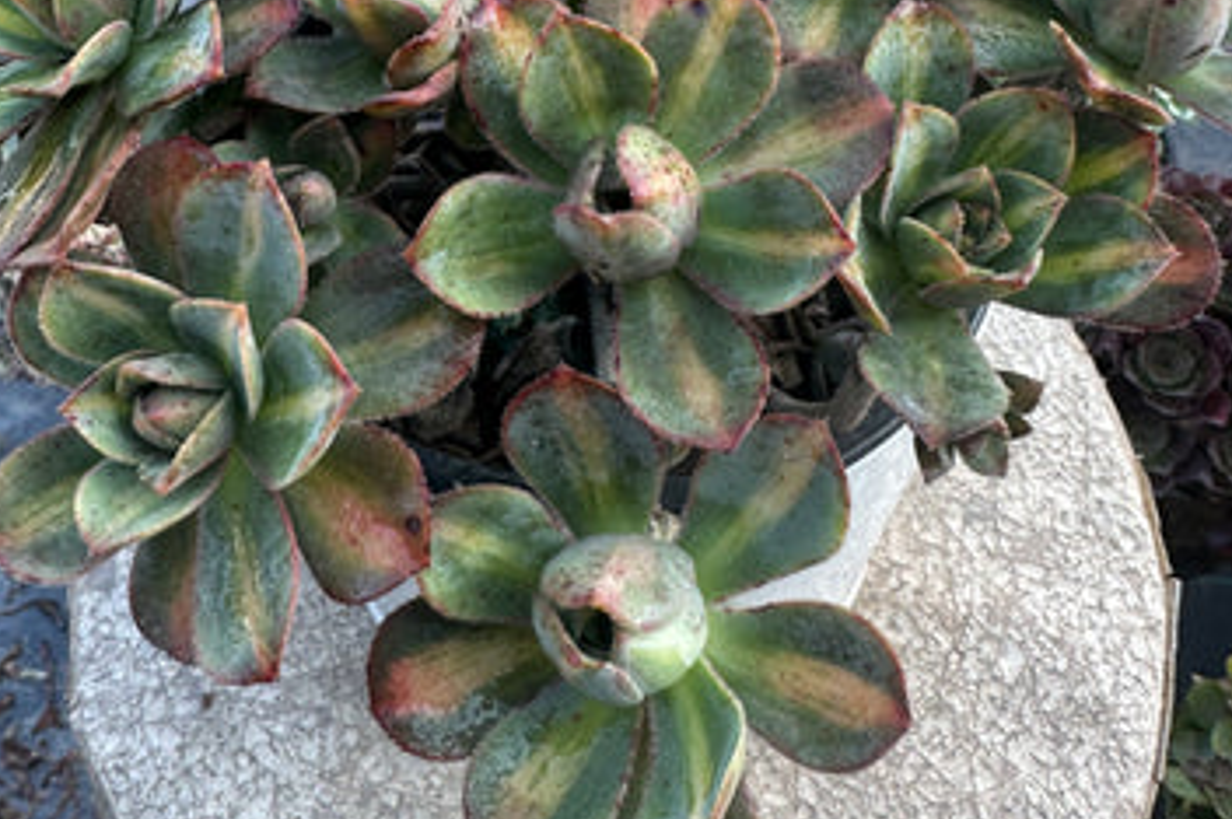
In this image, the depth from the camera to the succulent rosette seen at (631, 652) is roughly 42.0 cm.
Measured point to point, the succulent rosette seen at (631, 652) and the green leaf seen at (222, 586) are 7.0 cm apart.
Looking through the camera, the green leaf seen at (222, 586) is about 42.3 cm away.
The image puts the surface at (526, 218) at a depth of 43.5 cm.
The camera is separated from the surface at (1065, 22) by 46.7 cm.
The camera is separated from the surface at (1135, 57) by 45.5 cm.
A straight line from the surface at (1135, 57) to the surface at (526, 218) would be 11.5 cm long.
